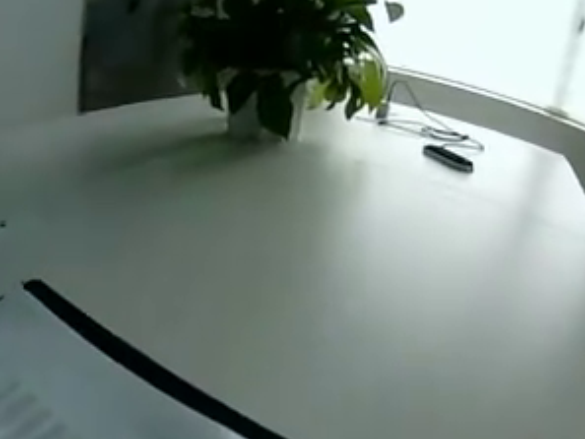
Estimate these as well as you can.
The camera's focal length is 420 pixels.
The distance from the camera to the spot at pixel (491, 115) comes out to 192.2 cm.
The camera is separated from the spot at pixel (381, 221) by 42.3 cm.
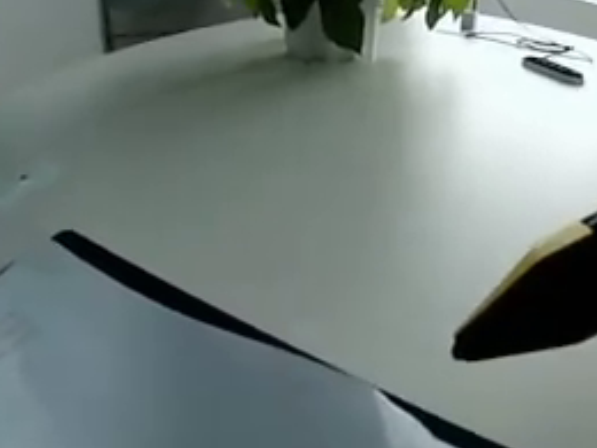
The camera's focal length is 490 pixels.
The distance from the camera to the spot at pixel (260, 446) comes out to 13.6 cm.
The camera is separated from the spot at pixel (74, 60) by 254.5 cm.
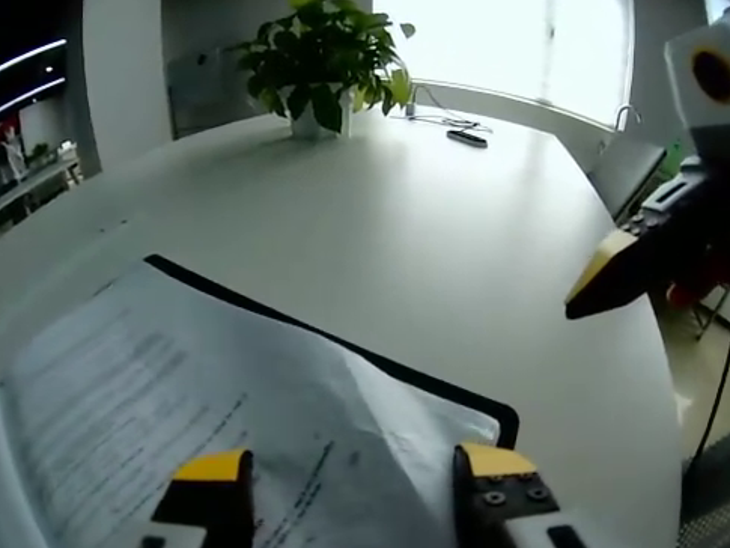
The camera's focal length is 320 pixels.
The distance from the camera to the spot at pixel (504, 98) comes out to 168.7 cm.
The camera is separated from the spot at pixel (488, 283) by 22.8 cm.
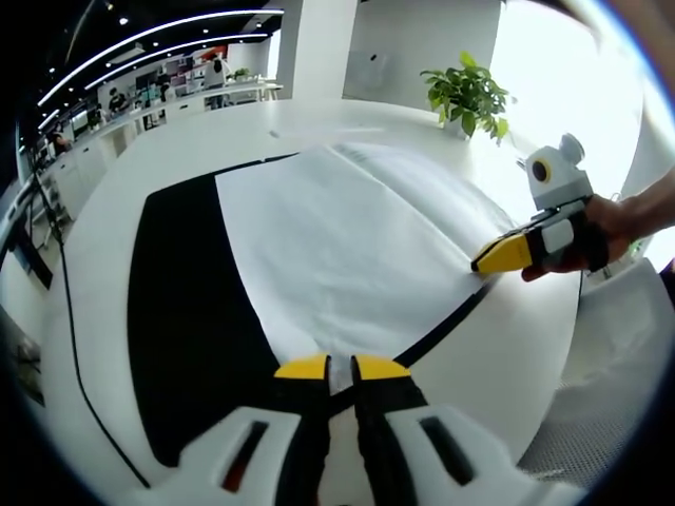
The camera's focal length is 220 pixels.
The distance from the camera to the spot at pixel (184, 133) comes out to 43.5 cm.
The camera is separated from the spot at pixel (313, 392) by 7.2 cm.
